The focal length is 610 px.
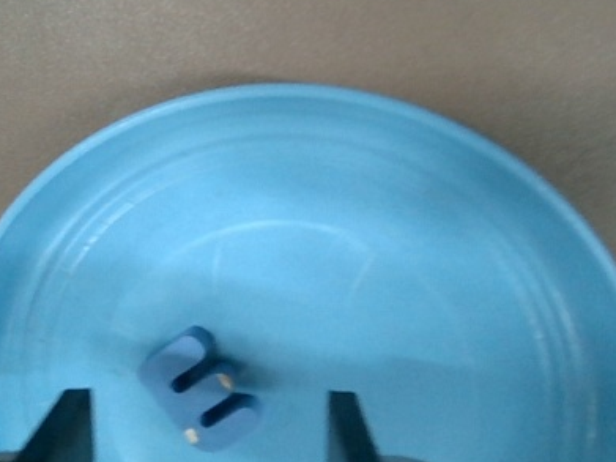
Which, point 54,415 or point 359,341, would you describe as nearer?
point 54,415

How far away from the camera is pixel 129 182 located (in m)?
0.167

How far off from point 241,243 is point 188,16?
0.221ft

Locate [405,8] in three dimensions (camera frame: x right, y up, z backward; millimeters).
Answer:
(27, 61, -169)

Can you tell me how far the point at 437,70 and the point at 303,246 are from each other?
0.062 metres

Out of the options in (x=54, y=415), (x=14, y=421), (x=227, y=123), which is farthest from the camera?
(x=14, y=421)

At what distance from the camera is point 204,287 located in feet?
0.599

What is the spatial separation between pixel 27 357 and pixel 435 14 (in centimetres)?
15.6

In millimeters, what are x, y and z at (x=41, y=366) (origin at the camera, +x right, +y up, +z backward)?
(-83, -42, -183)

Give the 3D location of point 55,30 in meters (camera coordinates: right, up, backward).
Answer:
(-0.075, 0.059, -0.172)

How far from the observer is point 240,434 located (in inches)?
7.42

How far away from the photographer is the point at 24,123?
179 millimetres

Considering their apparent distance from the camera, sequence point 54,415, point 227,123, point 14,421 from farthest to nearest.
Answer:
1. point 14,421
2. point 227,123
3. point 54,415

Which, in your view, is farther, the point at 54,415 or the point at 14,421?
the point at 14,421

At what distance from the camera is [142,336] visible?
0.187 meters

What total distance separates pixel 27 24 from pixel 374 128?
0.350ft

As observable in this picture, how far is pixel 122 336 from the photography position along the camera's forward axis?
0.187m

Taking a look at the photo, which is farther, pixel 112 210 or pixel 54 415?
pixel 112 210

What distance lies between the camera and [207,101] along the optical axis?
0.499 feet

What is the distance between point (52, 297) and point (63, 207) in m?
0.030

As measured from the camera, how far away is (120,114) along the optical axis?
178 mm

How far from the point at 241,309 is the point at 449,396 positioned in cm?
6.7

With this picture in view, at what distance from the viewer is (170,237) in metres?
0.178
